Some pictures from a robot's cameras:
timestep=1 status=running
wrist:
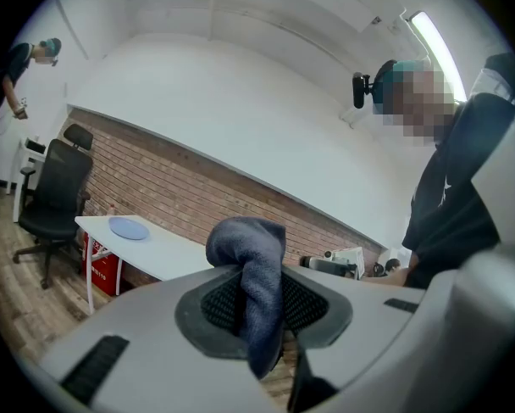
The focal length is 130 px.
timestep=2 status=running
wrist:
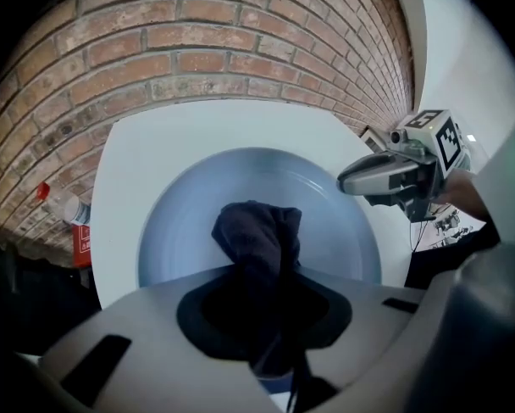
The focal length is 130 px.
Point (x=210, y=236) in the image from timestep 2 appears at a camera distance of 0.12 m.
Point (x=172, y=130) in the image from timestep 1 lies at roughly 0.84 m from the camera.
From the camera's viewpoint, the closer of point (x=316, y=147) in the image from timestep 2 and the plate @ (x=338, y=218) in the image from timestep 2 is the plate @ (x=338, y=218) in the image from timestep 2.
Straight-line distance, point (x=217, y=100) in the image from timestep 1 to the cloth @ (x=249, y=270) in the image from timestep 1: 1.37 m.
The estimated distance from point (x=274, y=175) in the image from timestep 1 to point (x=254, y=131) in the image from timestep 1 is 0.42 m.
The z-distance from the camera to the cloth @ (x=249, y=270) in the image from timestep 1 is 0.09 m.
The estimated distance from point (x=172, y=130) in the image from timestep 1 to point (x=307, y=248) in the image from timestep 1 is 1.66 m.
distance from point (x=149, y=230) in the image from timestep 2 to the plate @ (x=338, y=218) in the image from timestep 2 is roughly 0.22 m
